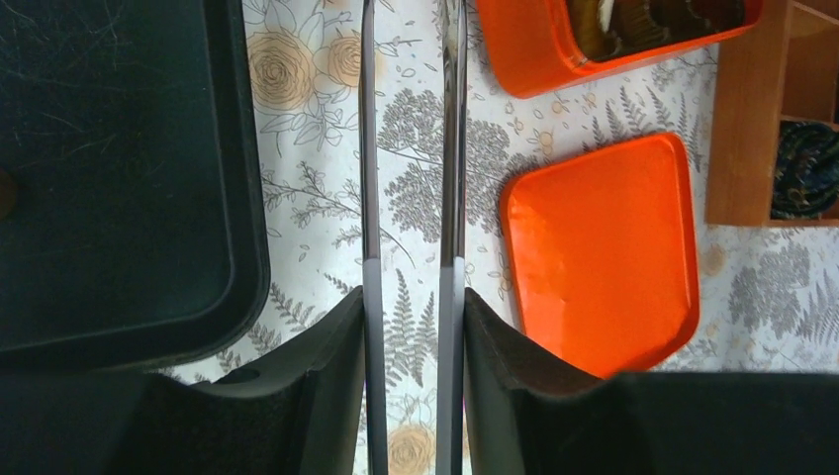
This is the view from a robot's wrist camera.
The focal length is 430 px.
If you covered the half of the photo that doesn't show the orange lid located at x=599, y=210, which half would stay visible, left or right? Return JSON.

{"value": "right"}

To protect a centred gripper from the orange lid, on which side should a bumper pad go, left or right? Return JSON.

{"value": "right"}

